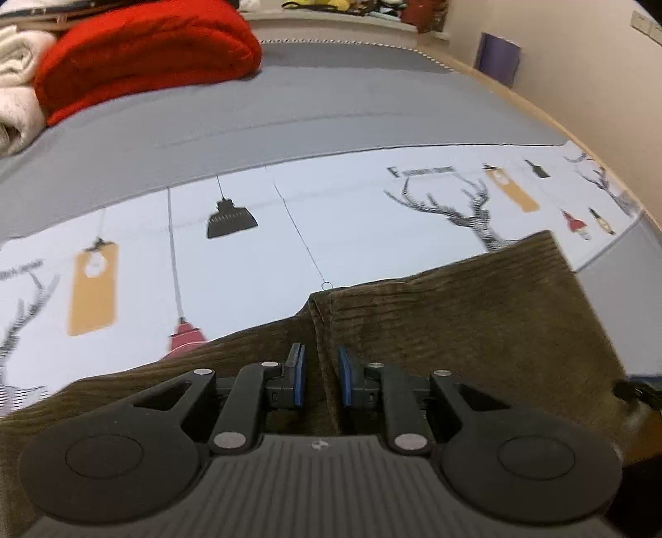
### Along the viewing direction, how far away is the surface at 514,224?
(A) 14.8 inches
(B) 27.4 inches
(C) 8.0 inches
(A)

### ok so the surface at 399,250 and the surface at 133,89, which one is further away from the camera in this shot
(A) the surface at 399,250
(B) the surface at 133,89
(B)

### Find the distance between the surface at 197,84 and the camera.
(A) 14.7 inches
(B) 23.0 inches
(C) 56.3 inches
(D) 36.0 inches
(B)

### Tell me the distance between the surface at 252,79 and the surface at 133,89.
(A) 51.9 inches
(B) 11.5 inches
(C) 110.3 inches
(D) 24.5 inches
(B)

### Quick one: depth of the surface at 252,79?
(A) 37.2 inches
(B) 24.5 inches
(B)

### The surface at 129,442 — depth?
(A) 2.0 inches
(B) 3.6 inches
(A)

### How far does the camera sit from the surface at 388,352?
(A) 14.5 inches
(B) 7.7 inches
(B)

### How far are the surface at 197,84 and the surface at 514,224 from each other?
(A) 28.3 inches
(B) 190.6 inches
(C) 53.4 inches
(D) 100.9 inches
(A)

